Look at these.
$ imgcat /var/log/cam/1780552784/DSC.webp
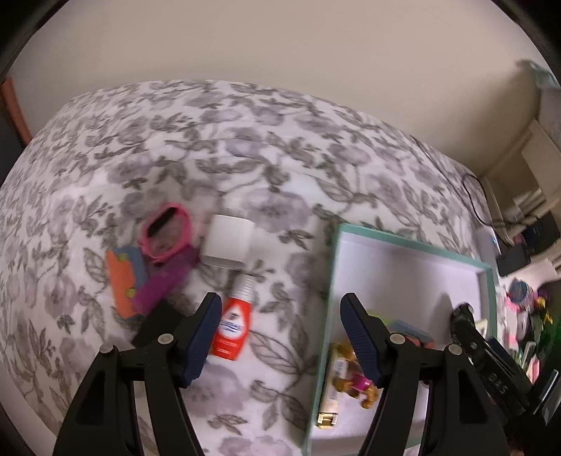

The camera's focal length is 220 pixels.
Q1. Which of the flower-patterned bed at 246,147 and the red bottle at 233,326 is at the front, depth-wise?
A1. The red bottle.

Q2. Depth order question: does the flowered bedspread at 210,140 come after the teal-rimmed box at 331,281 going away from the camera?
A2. Yes.

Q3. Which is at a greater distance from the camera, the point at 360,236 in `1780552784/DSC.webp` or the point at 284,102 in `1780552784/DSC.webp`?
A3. The point at 284,102 in `1780552784/DSC.webp`.

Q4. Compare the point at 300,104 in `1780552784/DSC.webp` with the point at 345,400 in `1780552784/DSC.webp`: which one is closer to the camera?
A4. The point at 345,400 in `1780552784/DSC.webp`.

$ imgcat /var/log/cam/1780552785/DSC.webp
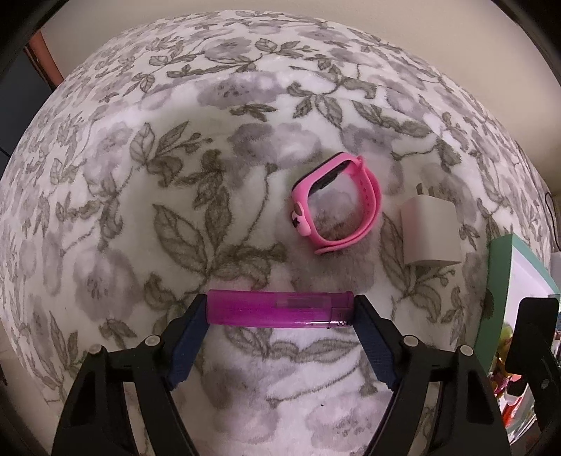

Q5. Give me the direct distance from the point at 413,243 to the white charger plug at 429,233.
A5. ~0.4 inches.

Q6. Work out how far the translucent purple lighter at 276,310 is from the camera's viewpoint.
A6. ~3.6 inches.

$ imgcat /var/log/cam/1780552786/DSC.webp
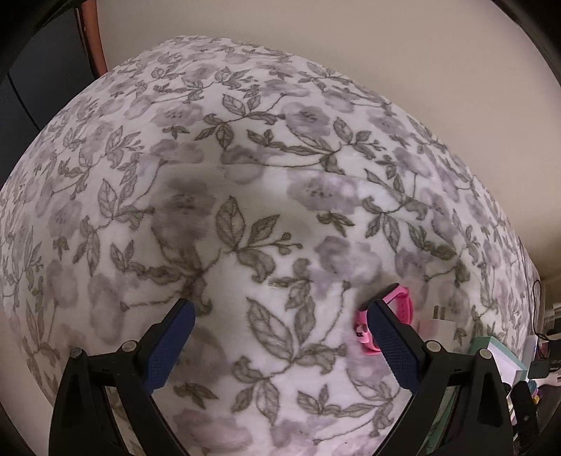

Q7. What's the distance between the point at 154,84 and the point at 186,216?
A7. ~11.0 inches.

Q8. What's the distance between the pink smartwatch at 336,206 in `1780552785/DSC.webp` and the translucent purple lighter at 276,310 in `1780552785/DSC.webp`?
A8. ~2.3 inches.

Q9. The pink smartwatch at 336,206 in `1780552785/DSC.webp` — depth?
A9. ~4.2 inches.

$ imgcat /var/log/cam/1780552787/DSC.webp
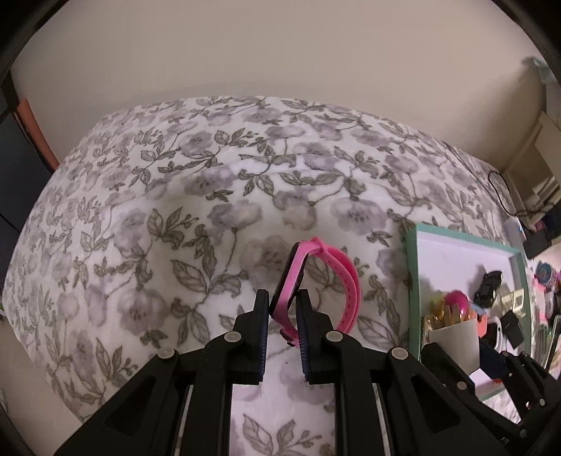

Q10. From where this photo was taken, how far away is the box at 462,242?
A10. ~9.0 inches.

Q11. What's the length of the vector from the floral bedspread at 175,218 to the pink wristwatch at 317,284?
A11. ~7.7 inches.

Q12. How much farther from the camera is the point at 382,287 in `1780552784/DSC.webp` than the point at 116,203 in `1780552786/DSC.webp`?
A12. 1.5 inches.

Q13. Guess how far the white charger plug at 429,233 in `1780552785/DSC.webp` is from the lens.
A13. ~3.6 inches.

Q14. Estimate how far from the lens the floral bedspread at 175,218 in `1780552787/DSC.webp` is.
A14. ~10.2 inches.

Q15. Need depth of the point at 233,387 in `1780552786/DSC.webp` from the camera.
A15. ~5.4 inches.

